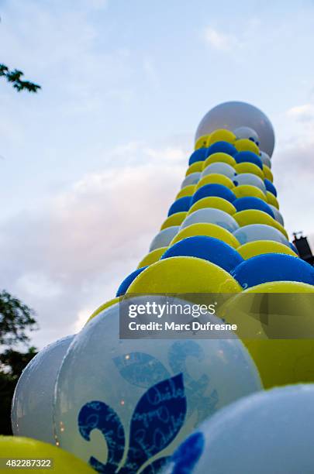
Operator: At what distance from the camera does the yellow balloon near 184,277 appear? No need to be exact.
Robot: 1.7m
